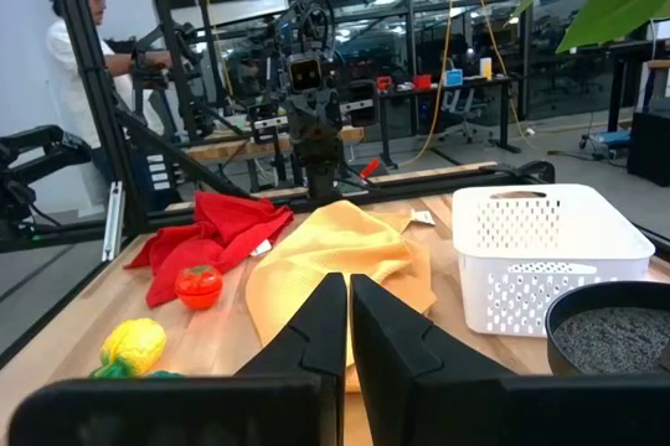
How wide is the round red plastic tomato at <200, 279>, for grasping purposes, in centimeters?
5.2 cm
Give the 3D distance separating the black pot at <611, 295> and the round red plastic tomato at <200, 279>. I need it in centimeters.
38.5 cm
